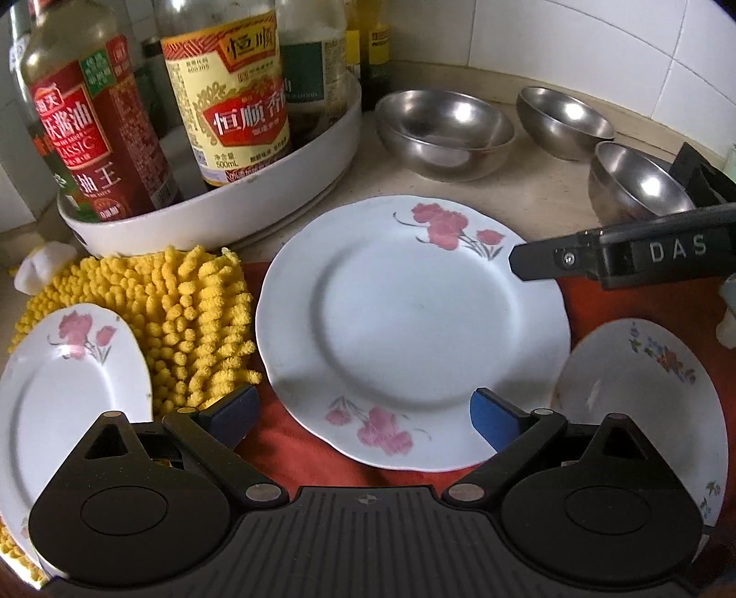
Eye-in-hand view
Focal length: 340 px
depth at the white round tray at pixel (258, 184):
19 cm
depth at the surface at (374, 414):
16 cm
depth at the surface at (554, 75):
33 cm
